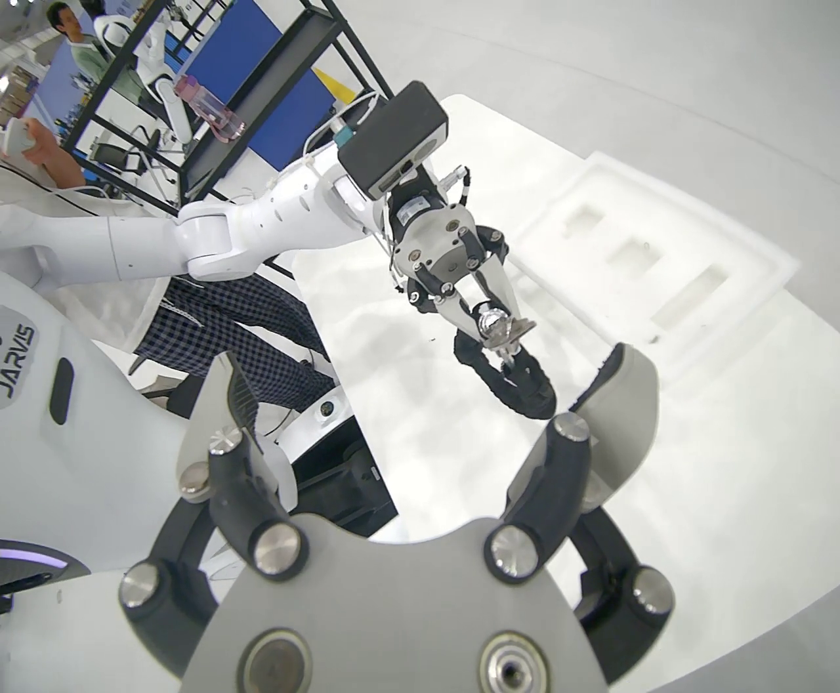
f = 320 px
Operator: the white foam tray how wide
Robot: Around 29.4 cm
